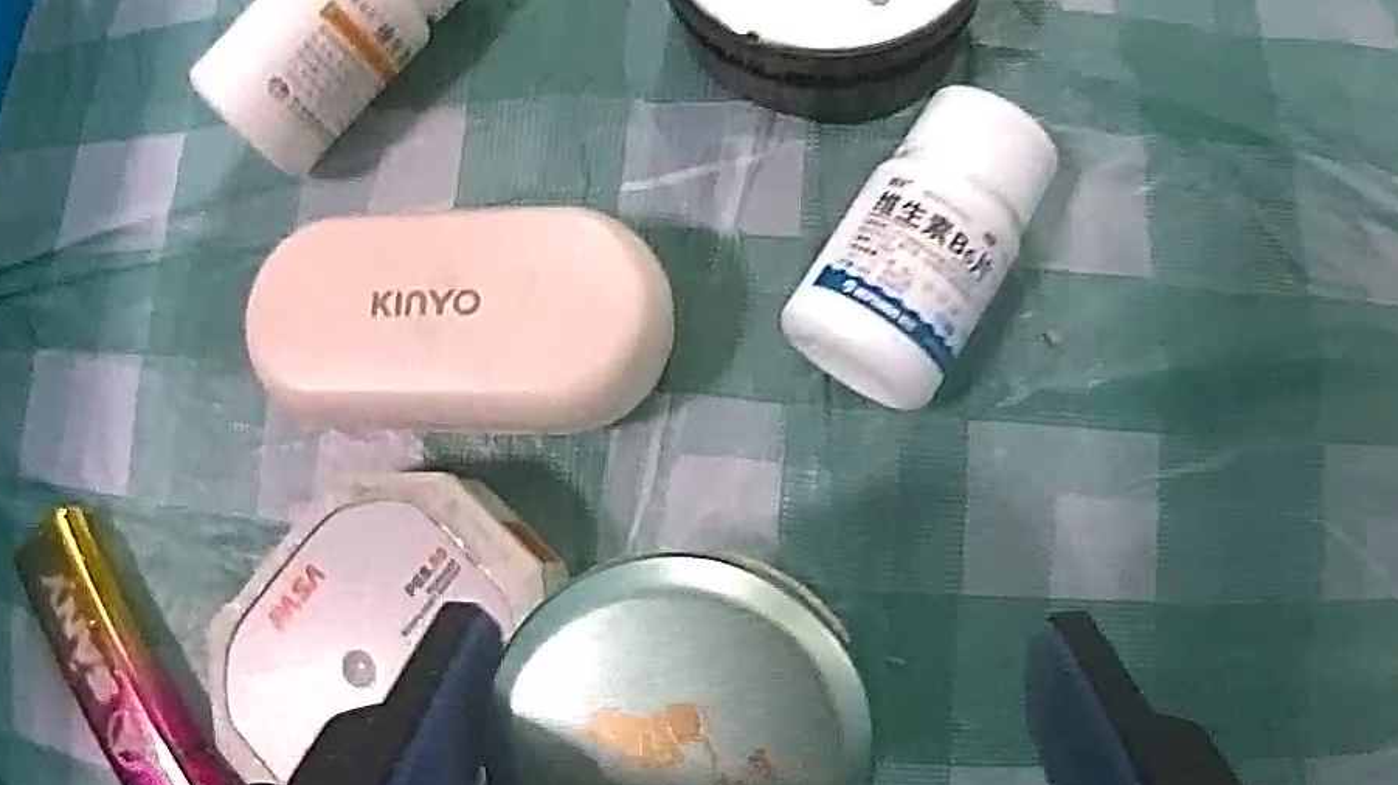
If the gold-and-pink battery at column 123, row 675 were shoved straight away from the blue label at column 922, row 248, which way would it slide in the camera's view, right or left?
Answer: left
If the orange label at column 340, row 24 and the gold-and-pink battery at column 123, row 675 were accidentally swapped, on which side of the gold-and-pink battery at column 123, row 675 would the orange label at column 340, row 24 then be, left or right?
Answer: left
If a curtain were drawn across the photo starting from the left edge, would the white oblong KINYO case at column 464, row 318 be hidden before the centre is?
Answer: yes
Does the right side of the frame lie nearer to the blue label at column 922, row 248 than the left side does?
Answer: yes
